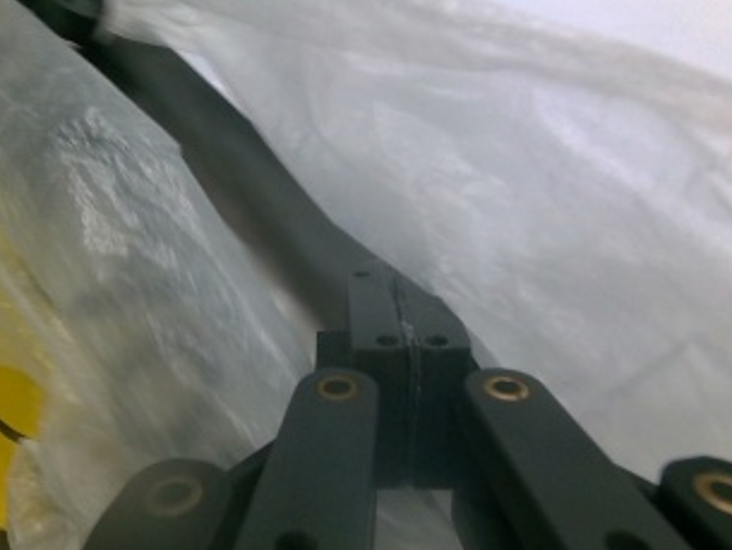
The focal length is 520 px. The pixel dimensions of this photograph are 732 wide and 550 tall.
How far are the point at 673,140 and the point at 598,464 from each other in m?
0.244

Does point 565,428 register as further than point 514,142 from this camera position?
No

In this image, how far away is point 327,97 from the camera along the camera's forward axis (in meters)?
0.255

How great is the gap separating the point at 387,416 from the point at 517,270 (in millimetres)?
160

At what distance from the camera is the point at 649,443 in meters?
0.199

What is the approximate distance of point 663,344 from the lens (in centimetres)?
21.9

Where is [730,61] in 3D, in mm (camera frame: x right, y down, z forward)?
(180, -105, 263)

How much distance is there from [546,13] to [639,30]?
0.048m

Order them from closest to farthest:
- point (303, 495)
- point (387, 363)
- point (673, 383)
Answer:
point (303, 495)
point (387, 363)
point (673, 383)

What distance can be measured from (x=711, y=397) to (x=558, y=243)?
8.4 centimetres

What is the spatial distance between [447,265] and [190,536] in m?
0.190

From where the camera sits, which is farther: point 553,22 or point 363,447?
point 553,22

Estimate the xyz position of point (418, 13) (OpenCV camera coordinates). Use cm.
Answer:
(2.8, -14.2, 28.2)

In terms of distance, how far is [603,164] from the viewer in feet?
0.807

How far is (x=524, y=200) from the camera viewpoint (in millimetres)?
241

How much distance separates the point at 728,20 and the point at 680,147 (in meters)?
0.089

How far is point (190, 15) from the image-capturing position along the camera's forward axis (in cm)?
27.6

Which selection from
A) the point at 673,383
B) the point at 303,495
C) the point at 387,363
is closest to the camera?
the point at 303,495

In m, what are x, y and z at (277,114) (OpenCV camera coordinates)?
(-0.043, -0.077, 0.248)

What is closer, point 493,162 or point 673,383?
point 673,383

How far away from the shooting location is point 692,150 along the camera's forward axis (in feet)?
0.832

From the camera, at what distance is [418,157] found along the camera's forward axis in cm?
24.4

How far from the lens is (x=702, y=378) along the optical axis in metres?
0.213
